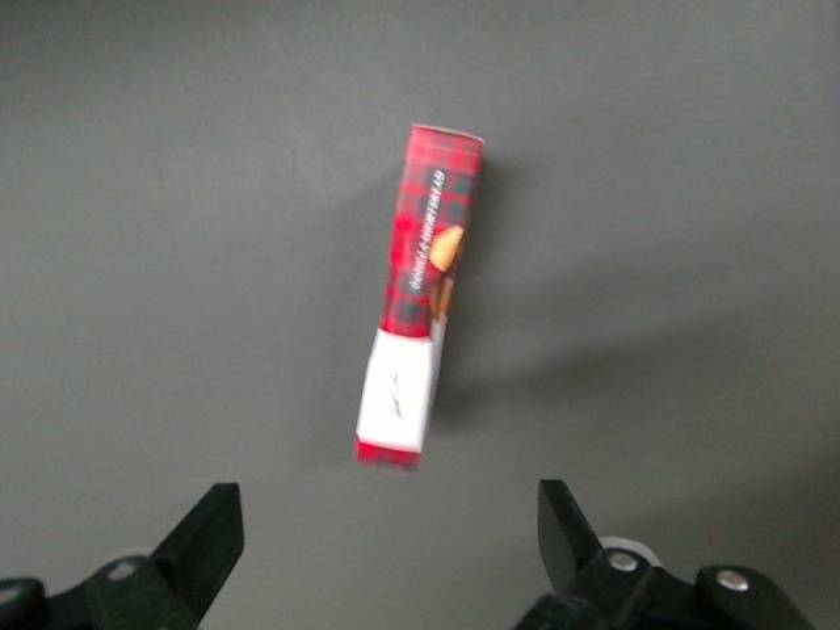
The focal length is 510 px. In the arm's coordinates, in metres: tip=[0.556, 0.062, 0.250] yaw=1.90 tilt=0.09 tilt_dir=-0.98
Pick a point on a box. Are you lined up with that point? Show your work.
Box: at (420, 295)
Spot straight below the gripper: (422, 362)
Gap right in the image ≈ 0.000 m
Gap up in the image ≈ 0.042 m
Image right, in the arm's axes = (cos(yaw), sin(yaw)) = (cos(1.90), sin(1.90)) = (-0.323, 0.946)
Image up, in the arm's axes = (-sin(yaw), cos(yaw)) = (-0.946, -0.323)
Move = gap right · image right + gap up · image up = 0.000 · (-0.323, 0.946) + 0.042 · (-0.946, -0.323) = (-0.040, -0.014) m
Target = tip + move = (0.556, 0.062) + (-0.040, -0.014) = (0.516, 0.048) m
Distance to move = √((-0.040)² + (-0.014)²) = 0.042 m
Lined up (within 0.02 m)? 0.042 ≥ 0.02, so no
